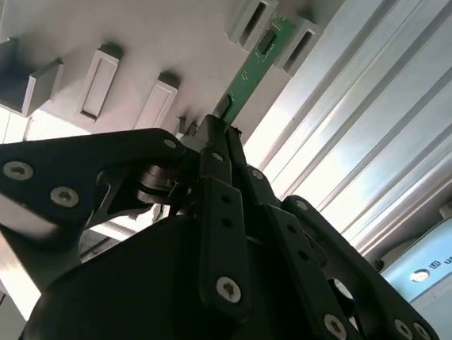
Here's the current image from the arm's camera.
Q: Give an estimate of the overall length of the thin green ram stick.
Options: 10.4 cm | 18.9 cm | 5.7 cm | 34.3 cm
A: 5.7 cm
